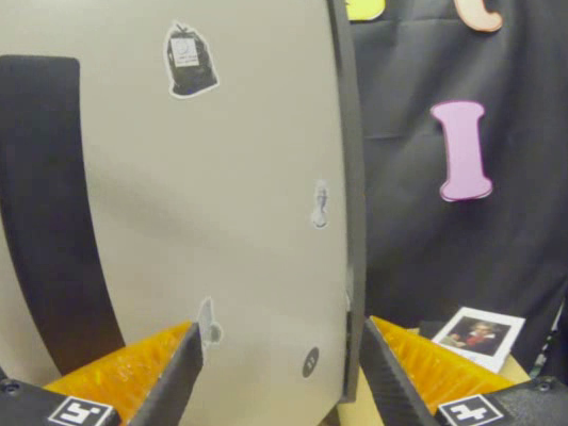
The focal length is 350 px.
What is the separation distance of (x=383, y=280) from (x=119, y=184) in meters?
0.762

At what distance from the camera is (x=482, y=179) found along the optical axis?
0.754 meters

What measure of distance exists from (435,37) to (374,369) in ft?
3.013

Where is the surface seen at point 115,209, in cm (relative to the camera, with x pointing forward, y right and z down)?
(15.4, -8.3, -0.1)

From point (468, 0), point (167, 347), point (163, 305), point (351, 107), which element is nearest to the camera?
point (167, 347)

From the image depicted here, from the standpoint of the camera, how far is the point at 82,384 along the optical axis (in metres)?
0.083

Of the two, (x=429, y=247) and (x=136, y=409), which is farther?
(x=429, y=247)

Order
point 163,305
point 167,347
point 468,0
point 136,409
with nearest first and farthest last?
point 136,409, point 167,347, point 163,305, point 468,0

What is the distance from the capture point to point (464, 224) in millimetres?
777

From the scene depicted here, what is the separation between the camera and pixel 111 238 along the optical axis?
0.498 ft

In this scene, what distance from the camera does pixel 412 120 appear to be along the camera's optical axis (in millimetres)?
759

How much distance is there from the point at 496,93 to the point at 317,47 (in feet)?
2.223

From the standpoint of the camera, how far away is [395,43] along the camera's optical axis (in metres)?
0.739

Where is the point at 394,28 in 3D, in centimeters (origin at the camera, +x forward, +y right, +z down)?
(73.3, 29.6, -54.2)

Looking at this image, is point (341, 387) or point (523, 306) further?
point (523, 306)

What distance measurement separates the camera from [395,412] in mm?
92

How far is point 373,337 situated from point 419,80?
0.809 metres

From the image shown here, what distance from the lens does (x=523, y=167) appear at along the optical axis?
28.92 inches

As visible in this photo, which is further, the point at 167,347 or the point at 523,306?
the point at 523,306

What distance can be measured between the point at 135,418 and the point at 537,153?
100.5 cm

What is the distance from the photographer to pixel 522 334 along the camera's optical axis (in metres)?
0.817

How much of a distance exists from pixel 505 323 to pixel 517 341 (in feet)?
1.404

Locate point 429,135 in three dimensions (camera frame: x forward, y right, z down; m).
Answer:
(0.758, 0.359, -0.210)
